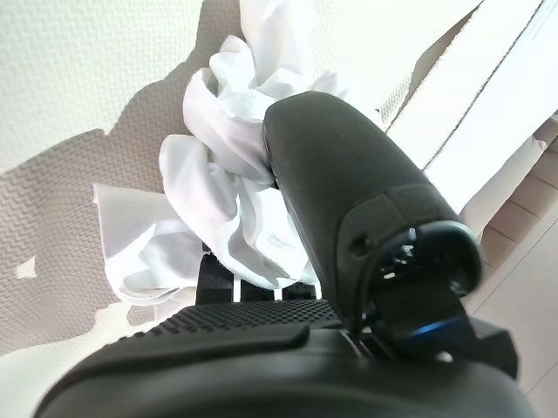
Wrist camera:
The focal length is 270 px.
Is the camera more than 1.6 inches away from point [398, 280]?
yep
